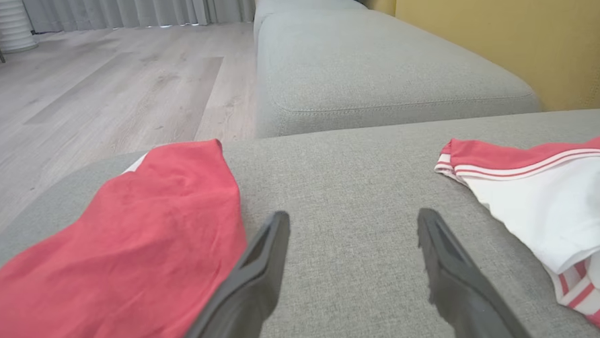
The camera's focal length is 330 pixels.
How far off is the surface at (394, 20) from whoever took this picture?
(a) 3.9 ft
(b) 13.1 ft
(c) 7.2 ft
(a)
Give me the range from the camera to the surface at (244, 114).
(a) 8.3 ft
(b) 1.6 ft
(c) 2.7 ft
(d) 4.8 ft
(d)
Tell me the distance from the viewpoint to the surface at (99, 52).
(a) 8.4 ft
(b) 5.4 ft
(c) 3.5 ft
(d) 13.1 ft
(a)
